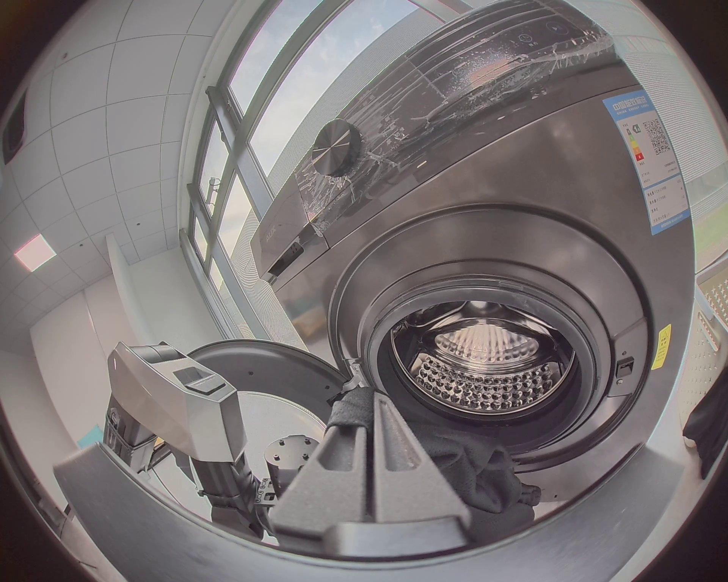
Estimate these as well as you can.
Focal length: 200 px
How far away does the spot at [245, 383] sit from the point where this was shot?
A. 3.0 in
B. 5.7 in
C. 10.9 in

C

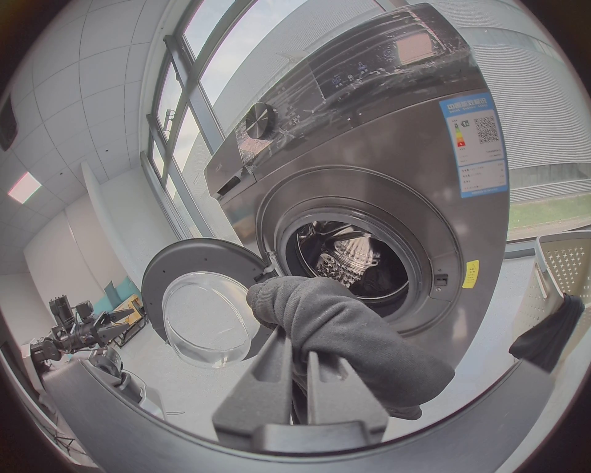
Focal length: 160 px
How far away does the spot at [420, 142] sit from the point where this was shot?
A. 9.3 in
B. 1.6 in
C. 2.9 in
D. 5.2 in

D

